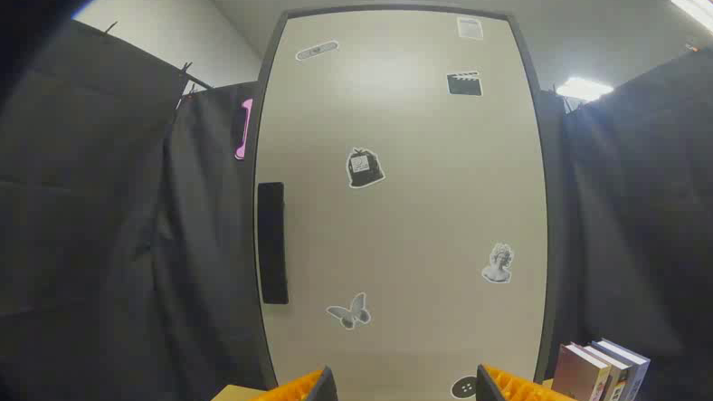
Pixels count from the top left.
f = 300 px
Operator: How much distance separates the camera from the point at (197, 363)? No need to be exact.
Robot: Roughly 790 millimeters
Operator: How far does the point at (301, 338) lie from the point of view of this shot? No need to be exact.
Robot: Roughly 281 millimeters
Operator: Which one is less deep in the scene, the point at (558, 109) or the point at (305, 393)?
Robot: The point at (305, 393)
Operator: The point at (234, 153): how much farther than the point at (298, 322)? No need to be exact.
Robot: Roughly 794 millimeters
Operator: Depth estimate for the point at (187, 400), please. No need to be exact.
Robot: Roughly 715 millimeters
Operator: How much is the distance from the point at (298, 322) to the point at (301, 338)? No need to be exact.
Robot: Roughly 21 millimeters
